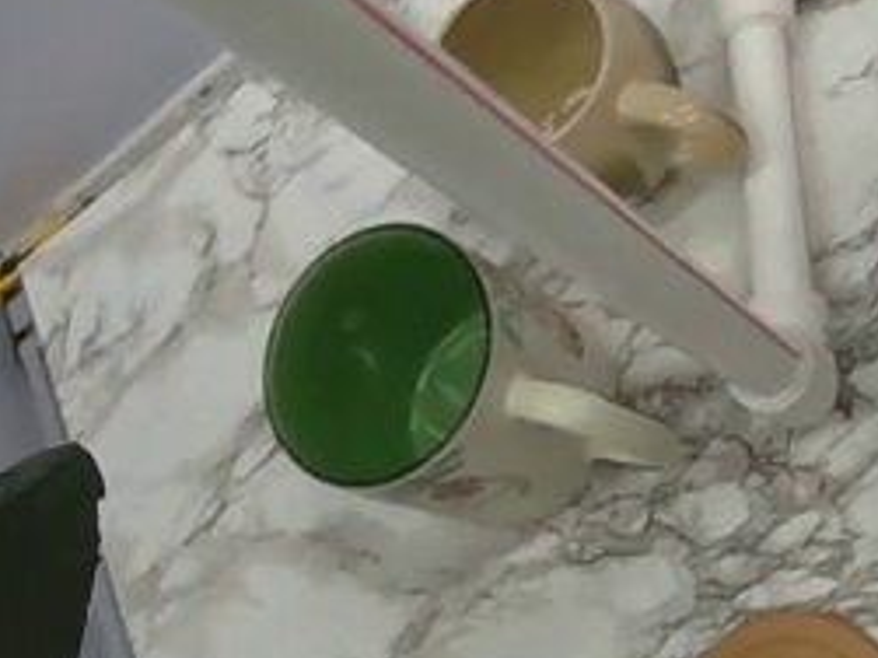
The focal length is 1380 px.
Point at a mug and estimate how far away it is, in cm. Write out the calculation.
Location: (432, 386)
Edge pixels: (285, 304), (590, 475)
Apparent size = √((590 − 285)² + (475 − 304)²) = 350 px
Real size ≈ 14.1 cm
Depth = focal length × real size / apparent size = 1380 × 14.1 / 350 = 55.6 cm
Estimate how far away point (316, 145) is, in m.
0.699
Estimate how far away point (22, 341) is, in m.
0.775
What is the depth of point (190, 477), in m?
0.678
